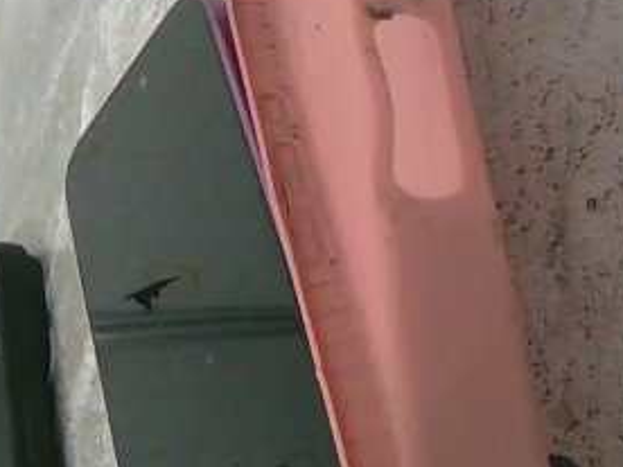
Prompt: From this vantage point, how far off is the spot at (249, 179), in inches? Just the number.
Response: 6.6

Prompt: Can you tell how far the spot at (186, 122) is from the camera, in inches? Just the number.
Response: 7.4

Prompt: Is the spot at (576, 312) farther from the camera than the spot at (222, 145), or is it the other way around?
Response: spot at (222, 145)

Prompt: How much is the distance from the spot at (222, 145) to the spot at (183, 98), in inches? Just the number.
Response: 0.8

